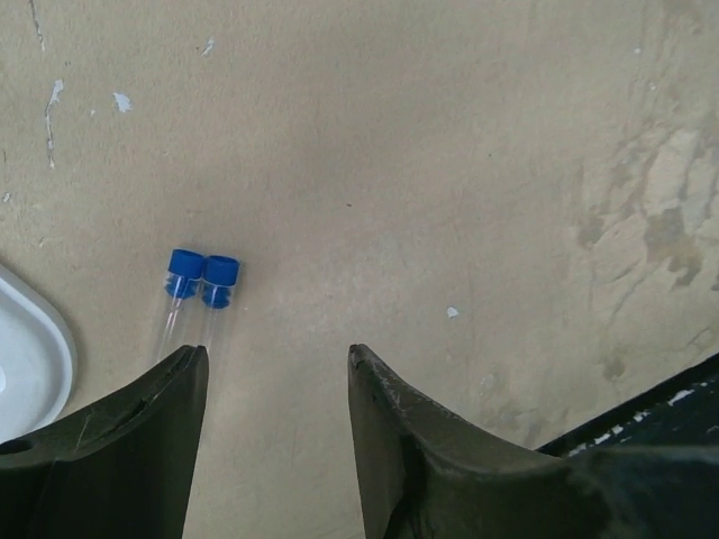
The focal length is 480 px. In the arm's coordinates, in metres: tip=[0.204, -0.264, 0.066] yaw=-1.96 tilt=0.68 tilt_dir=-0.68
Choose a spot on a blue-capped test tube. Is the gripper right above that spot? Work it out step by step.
Blue-capped test tube: pixel (187, 263)
Where the gripper would land: (252, 310)
Gap right in the picture ≈ -0.025 m
Gap up in the picture ≈ 0.022 m
Picture right, in the arm's axes = (cos(yaw), sin(yaw)) = (cos(-1.96), sin(-1.96)) = (-0.379, -0.925)
Picture up, in the arm's axes = (-sin(yaw), cos(yaw)) = (0.925, -0.379)
Move = gap right × picture right + gap up × picture up = -0.025 × (-0.379, -0.925) + 0.022 × (0.925, -0.379) = (0.030, 0.015) m
New position = tip + move = (0.204, -0.264) + (0.030, 0.015) = (0.234, -0.249) m
Length of the move = √(0.030² + 0.015²) = 0.034 m
Lined up (within 0.02 m)? 0.034 ≥ 0.02, so no
